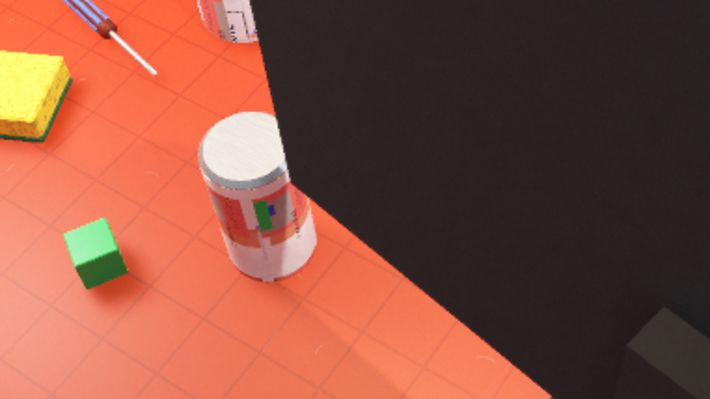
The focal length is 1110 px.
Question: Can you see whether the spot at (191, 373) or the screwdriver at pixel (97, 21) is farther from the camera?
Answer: screwdriver at pixel (97, 21)

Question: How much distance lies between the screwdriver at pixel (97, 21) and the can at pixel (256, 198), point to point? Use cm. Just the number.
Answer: 32.8

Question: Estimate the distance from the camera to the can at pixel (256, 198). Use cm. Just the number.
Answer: 73.1

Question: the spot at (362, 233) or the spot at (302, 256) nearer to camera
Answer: spot at (362, 233)

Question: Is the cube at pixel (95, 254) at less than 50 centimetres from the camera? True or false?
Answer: false

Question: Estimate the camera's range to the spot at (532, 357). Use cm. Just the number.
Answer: 60.0

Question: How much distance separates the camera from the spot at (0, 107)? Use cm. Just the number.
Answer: 90.4

